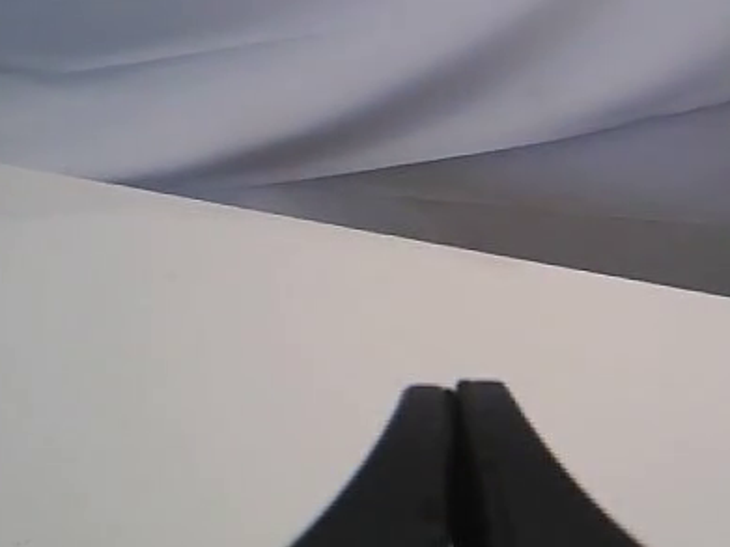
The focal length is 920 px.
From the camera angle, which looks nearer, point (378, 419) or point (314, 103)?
point (378, 419)

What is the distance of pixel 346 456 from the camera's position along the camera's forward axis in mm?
576

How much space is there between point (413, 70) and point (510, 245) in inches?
10.65

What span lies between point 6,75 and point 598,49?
2.500ft

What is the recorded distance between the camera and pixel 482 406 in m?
0.106

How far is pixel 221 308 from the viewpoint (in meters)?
0.704

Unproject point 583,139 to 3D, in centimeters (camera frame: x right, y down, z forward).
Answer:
(27.0, -16.6, 111.4)

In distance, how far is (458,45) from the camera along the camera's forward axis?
1085 mm

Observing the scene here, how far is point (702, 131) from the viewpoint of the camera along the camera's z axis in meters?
1.076

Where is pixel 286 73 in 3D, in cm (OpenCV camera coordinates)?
(-9.7, -25.0, 115.5)

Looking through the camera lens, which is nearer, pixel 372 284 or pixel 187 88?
pixel 372 284

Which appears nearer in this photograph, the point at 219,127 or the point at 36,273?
the point at 36,273

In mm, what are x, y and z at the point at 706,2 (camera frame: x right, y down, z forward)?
(383, -304, 997)

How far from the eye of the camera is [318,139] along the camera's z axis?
1.194 meters

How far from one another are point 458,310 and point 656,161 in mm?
512

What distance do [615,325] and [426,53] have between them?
19.99 inches

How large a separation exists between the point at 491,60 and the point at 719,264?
0.400 metres

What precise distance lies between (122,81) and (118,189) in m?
0.408

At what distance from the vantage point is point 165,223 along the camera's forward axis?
31.92 inches

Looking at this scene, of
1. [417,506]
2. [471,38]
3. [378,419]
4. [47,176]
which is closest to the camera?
[417,506]

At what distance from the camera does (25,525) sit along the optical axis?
0.521 metres

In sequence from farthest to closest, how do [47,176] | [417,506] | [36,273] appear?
[47,176] → [36,273] → [417,506]

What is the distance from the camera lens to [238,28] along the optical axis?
1140mm
